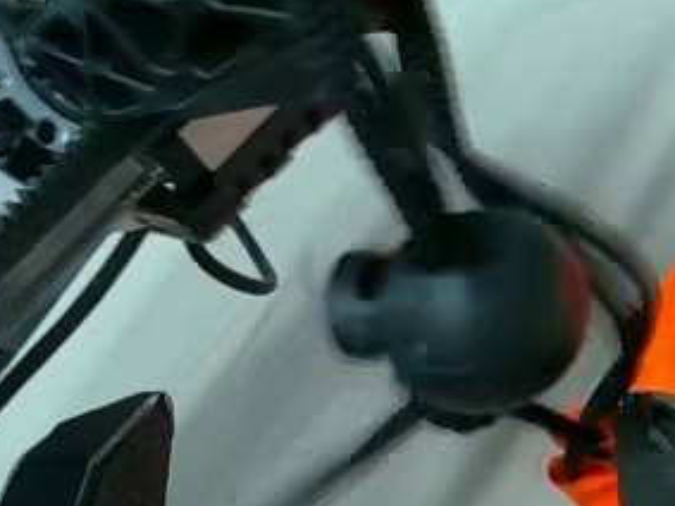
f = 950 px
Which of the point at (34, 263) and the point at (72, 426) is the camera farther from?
the point at (34, 263)
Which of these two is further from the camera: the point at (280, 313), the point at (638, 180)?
the point at (280, 313)
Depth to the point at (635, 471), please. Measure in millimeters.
about 95 mm
